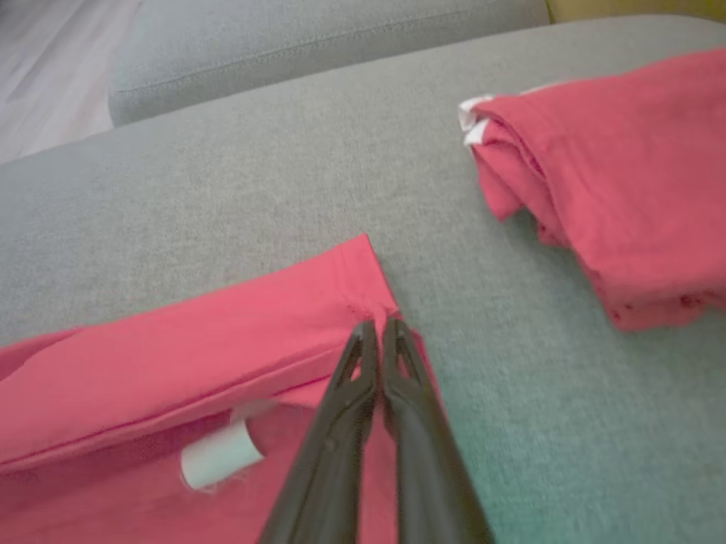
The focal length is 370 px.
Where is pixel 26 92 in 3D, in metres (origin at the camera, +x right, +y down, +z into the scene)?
(-1.227, -0.657, 1.392)

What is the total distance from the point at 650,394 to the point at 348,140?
0.201 meters

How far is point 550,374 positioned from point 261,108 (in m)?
0.264

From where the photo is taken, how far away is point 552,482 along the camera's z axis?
120 mm

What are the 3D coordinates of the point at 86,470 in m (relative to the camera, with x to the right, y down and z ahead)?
(-0.104, 0.074, 0.134)

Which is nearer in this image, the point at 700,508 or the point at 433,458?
the point at 433,458

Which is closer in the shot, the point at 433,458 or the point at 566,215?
the point at 433,458

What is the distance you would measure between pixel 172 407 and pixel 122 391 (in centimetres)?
2.4

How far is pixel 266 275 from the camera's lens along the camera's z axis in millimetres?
168

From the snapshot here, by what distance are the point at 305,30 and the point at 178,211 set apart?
0.983 feet

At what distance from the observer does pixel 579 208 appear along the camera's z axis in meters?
0.128

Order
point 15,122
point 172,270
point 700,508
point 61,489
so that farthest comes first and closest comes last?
point 15,122, point 172,270, point 61,489, point 700,508

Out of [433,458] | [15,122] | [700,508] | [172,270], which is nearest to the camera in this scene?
[433,458]

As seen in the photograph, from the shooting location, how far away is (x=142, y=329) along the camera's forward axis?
158 millimetres

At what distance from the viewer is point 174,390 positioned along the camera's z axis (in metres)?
0.127

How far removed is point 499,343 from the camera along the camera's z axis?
0.486 ft

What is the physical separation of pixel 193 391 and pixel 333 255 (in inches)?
3.00

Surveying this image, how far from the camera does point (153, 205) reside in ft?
0.769

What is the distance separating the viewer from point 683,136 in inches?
5.57

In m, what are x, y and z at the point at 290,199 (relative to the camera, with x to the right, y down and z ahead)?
(-0.041, -0.040, 0.213)

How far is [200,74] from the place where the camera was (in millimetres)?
437

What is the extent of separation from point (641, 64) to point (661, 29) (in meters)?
0.072

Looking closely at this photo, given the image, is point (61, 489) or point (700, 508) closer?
point (700, 508)
